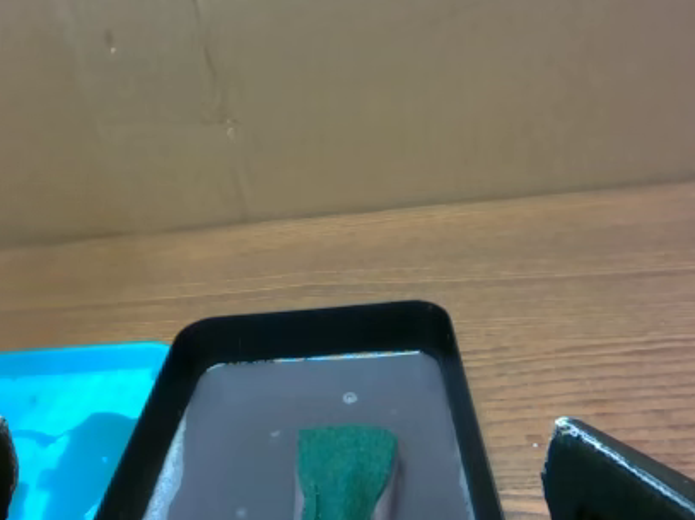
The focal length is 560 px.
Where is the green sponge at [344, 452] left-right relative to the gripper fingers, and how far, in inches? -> 1.3 in right
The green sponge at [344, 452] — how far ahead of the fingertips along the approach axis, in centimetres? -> roughly 14.4 cm
